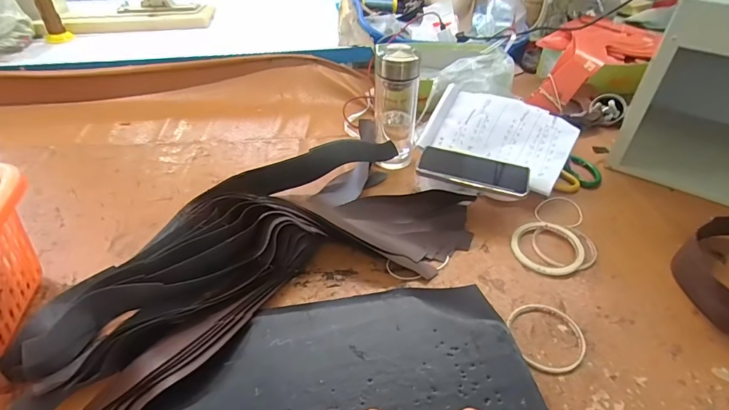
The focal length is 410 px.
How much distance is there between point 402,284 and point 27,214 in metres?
0.580

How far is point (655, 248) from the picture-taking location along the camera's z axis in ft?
1.898

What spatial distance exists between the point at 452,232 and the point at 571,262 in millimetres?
163

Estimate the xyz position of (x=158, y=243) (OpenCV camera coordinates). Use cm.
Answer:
(-26.1, 4.9, 51.6)

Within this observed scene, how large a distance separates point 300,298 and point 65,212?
411 mm

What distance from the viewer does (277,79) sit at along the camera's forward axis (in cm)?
95.1

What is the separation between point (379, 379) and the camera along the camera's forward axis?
41.3 cm

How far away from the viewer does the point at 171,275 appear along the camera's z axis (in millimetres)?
472

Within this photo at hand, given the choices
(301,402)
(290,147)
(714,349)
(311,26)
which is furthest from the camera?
(311,26)

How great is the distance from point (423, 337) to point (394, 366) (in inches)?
1.84

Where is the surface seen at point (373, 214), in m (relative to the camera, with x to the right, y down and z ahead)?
(0.014, 0.015, 0.605)

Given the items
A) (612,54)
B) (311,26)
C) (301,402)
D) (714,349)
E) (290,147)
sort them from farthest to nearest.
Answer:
1. (311,26)
2. (612,54)
3. (290,147)
4. (714,349)
5. (301,402)

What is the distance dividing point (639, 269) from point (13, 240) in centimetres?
77.5

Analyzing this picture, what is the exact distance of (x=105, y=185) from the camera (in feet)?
2.206

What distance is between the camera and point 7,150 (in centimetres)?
76.1

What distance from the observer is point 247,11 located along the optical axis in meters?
1.158

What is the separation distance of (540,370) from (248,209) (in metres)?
0.388

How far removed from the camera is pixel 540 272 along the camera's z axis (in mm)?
538

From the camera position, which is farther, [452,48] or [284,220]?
[452,48]

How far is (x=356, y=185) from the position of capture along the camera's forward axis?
64.1 cm

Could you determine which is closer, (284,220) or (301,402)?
(301,402)

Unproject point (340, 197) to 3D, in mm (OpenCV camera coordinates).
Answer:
(-38, -12, 628)

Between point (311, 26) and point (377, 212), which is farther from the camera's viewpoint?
point (311, 26)
